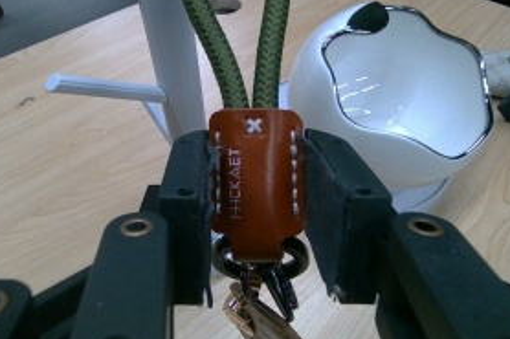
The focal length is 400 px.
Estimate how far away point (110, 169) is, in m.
0.33
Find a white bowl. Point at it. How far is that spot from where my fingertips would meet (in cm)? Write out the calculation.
Where the fingertips would meet: pixel (250, 167), depth ≈ 11.4 cm
White bowl: pixel (388, 81), depth ≈ 31.4 cm
Forward = object depth − fingertip depth = 31.4 − 11.4 = 20.0 cm
Right of the fingertips ≈ 12.6 cm
Down from the fingertips ≈ -5.5 cm
Straight-line distance = √(forward² + right² + down²) = √(20.0² + 12.6² + (-5.5)²) = 24.3 cm
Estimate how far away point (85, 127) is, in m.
0.37
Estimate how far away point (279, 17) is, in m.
0.11
